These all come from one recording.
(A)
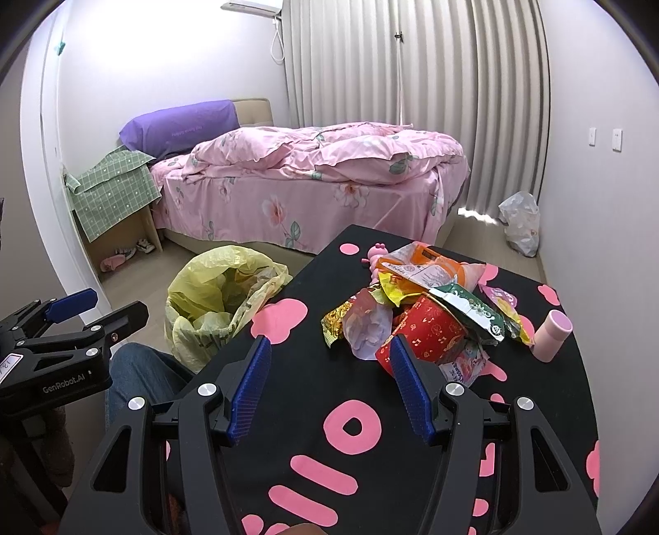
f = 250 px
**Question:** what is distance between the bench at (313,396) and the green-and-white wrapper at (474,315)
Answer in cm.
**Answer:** 17.8 centimetres

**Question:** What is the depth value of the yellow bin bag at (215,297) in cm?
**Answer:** 47.1 centimetres

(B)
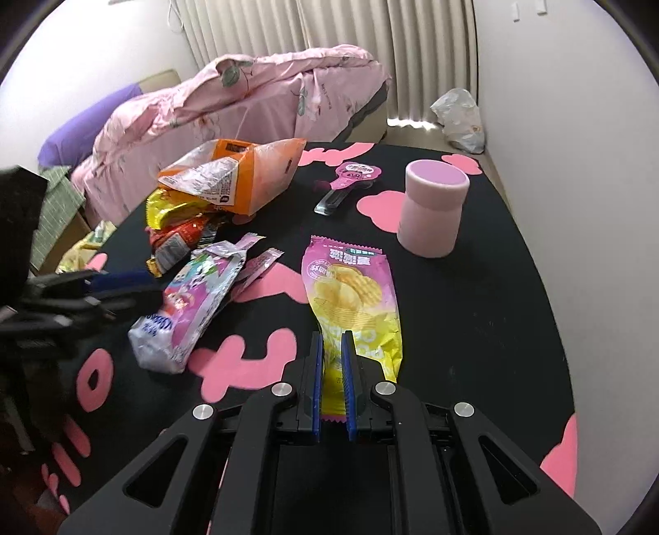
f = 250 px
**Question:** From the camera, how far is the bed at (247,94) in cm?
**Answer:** 44.3 centimetres

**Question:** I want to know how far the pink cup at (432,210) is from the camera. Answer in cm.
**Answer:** 16.9 centimetres

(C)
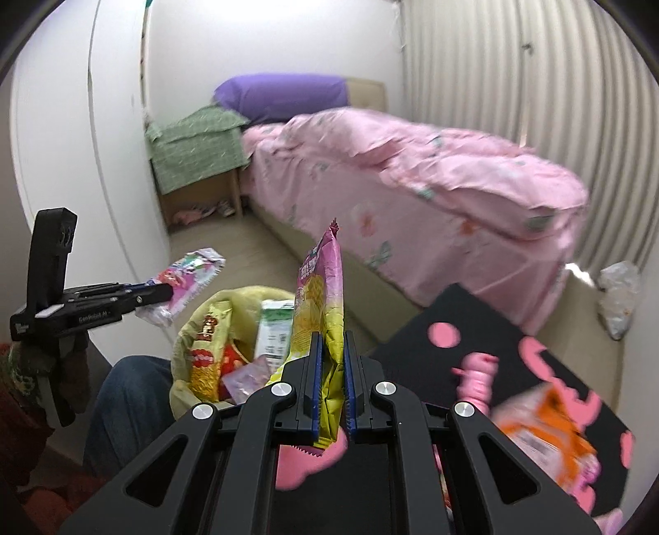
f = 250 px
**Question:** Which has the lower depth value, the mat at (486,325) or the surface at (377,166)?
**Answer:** The mat at (486,325)

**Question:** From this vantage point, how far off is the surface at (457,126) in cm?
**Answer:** 189.9 centimetres

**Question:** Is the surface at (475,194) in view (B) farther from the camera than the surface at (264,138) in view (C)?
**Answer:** No

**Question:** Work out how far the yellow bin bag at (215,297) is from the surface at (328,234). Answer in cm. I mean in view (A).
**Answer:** 42.8 centimetres

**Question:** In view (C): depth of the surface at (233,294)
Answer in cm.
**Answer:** 37.8 centimetres

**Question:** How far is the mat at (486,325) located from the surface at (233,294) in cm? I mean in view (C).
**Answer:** 39.1 centimetres

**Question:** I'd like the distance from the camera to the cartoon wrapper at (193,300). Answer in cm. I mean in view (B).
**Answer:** 15.4 centimetres

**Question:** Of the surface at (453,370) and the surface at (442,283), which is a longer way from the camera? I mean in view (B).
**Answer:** The surface at (442,283)

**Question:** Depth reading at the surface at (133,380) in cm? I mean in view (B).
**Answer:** 13.7 centimetres

